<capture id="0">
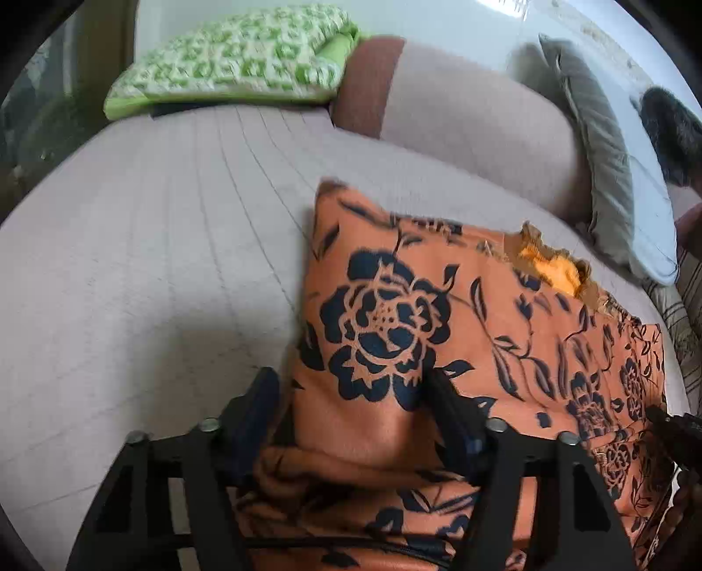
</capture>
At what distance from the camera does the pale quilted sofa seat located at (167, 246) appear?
Approximately 16.6 centimeters.

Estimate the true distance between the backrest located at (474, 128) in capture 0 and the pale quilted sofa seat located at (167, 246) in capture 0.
Approximately 52.8 centimeters.

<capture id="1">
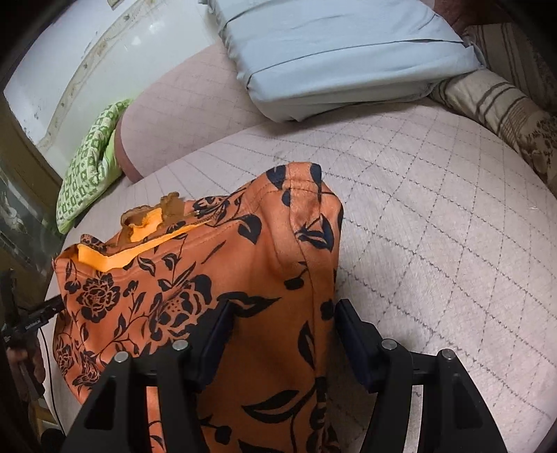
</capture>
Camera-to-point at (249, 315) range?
Approximately 10.5 centimeters.

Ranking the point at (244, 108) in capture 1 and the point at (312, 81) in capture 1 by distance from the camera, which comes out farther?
The point at (244, 108) in capture 1.

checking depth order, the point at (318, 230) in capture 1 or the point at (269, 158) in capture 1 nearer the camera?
The point at (318, 230) in capture 1.

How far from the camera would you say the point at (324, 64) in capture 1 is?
Approximately 20.9 centimeters.

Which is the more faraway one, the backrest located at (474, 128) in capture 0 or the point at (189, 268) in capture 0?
The backrest located at (474, 128) in capture 0.

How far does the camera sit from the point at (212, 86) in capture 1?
Approximately 35.4 centimeters.

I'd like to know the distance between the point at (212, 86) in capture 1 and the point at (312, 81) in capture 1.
Approximately 26.7 centimeters.

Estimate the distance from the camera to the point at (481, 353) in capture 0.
Approximately 12.8 centimeters.

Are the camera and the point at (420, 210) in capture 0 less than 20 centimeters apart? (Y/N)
N.

